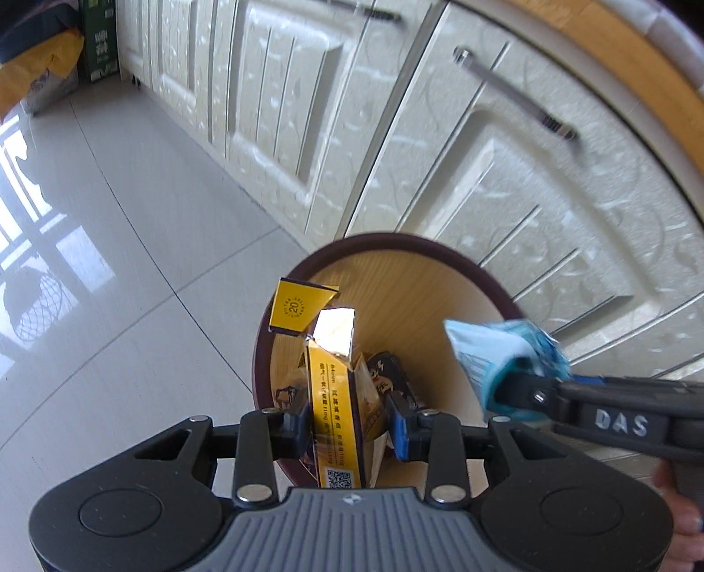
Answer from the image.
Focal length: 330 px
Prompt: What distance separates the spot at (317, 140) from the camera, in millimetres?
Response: 345 millimetres.

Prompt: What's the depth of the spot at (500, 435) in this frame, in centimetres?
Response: 8.4 centimetres.

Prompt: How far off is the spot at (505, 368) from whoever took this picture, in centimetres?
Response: 16.0 centimetres.

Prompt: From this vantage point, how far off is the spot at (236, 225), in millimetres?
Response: 550 millimetres.

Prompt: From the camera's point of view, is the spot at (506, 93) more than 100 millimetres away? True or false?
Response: True.

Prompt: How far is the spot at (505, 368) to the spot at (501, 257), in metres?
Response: 0.153 metres.

